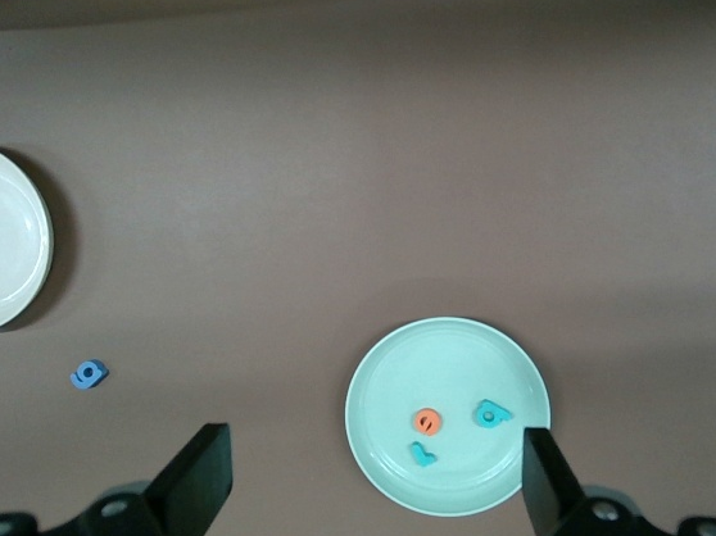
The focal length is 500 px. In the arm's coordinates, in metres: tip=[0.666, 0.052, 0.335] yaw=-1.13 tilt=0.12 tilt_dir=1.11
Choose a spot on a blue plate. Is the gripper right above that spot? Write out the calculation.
Blue plate: pixel (454, 367)
Going straight down, the gripper lands at: (424, 308)
Error right in the picture ≈ 0.030 m
Error up in the picture ≈ -0.059 m
Picture right, in the arm's axes = (cos(yaw), sin(yaw)) = (cos(-1.13), sin(-1.13)) = (0.427, -0.904)
Picture up, in the arm's axes = (-sin(yaw), cos(yaw)) = (0.904, 0.427)
Move = error right × picture right + error up × picture up = 0.030 × (0.427, -0.904) + (-0.059) × (0.904, 0.427) = (-0.041, -0.052) m
New position = tip + move = (0.666, 0.052) + (-0.041, -0.052) = (0.625, 0.000) m
Distance to move = √((-0.041)² + (-0.052)²) = 0.066 m
Lined up (within 0.02 m)? 0.066 ≥ 0.02, so no
